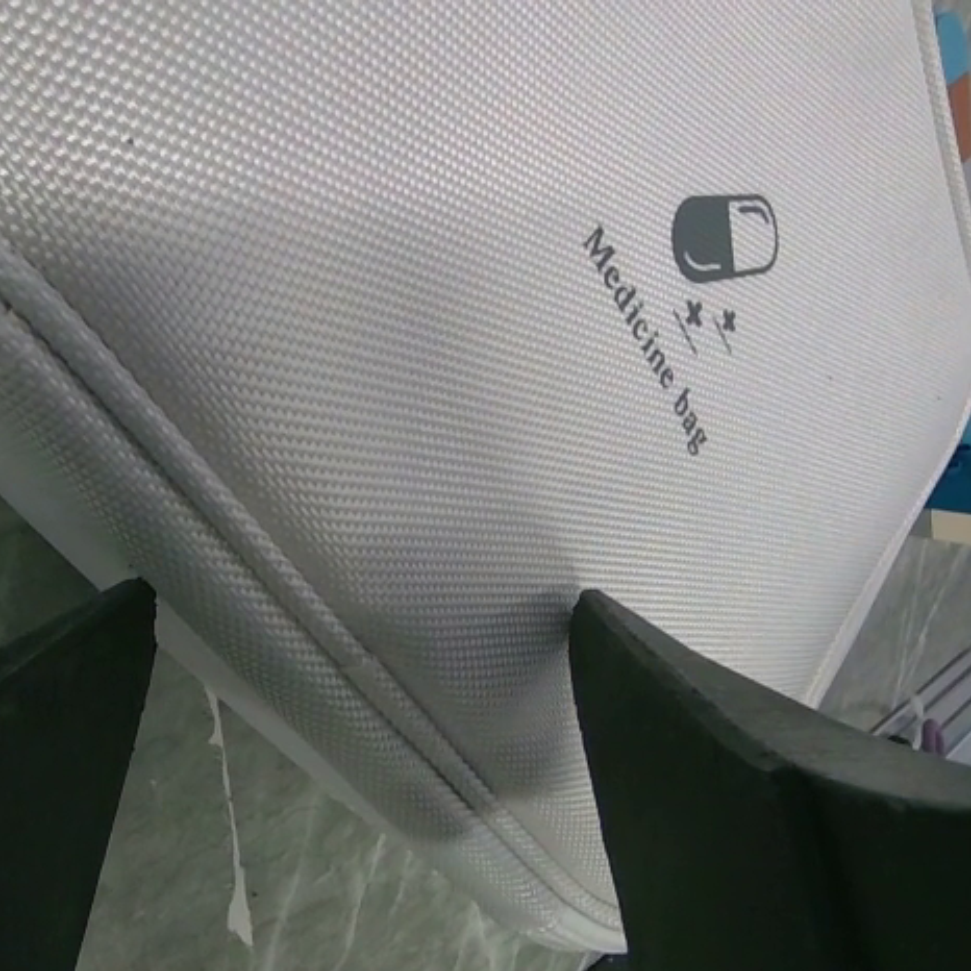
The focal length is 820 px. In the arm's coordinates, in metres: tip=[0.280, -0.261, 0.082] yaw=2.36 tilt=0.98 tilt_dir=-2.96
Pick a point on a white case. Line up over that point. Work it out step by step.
White case: pixel (301, 303)
Spot straight below the gripper: (360, 602)
Gap right in the image ≈ -0.024 m
Gap up in the image ≈ 0.050 m
Image right, in the arm's axes = (cos(yaw), sin(yaw)) = (cos(2.36), sin(2.36)) = (-0.710, 0.704)
Image up, in the arm's axes = (-sin(yaw), cos(yaw)) = (-0.704, -0.710)
Move = gap right * image right + gap up * image up = -0.024 * (-0.710, 0.704) + 0.050 * (-0.704, -0.710) = (-0.018, -0.052) m
Target = tip + move = (0.280, -0.261) + (-0.018, -0.052) = (0.262, -0.313) m
Length of the move = sqrt((-0.018)^2 + (-0.052)^2) = 0.055 m
Lined up to begin with (within 0.02 m)? 0.055 >= 0.02, so no
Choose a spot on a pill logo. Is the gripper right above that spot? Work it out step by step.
Pill logo: pixel (726, 238)
Spot straight below the gripper: (360, 602)
Gap right in the image ≈ 0.074 m
Gap up in the image ≈ 0.070 m
Image right, in the arm's axes = (cos(yaw), sin(yaw)) = (cos(2.36), sin(2.36)) = (-0.710, 0.704)
Image up, in the arm's axes = (-sin(yaw), cos(yaw)) = (-0.704, -0.710)
Move = gap right * image right + gap up * image up = 0.074 * (-0.710, 0.704) + 0.070 * (-0.704, -0.710) = (-0.102, 0.002) m
Target = tip + move = (0.280, -0.261) + (-0.102, 0.002) = (0.178, -0.259) m
Length of the move = sqrt((-0.102)^2 + 0.002^2) = 0.102 m
Lined up (within 0.02 m)? 0.102 >= 0.02, so no
